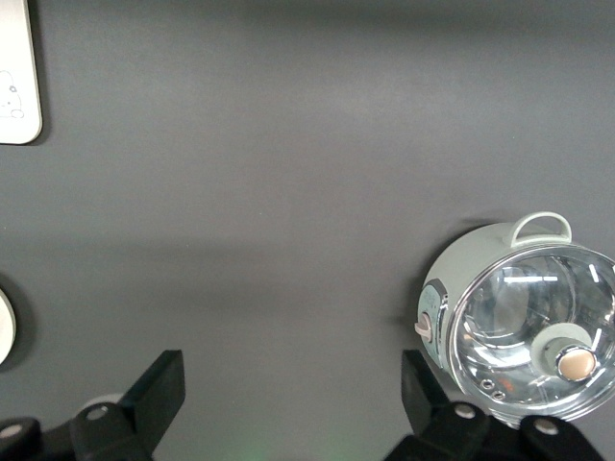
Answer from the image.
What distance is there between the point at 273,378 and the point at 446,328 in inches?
11.9 inches

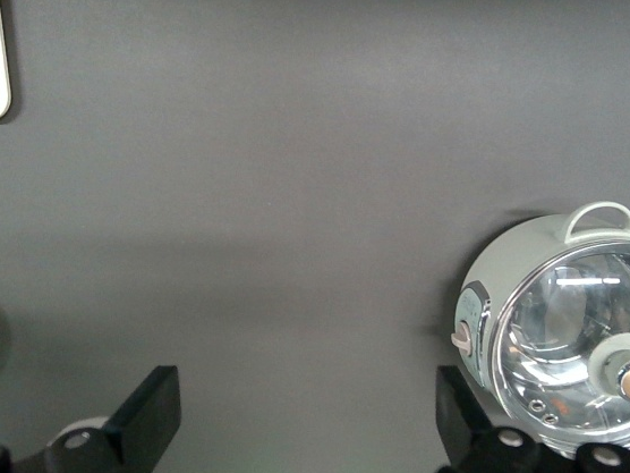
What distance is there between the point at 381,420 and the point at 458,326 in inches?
7.5 inches

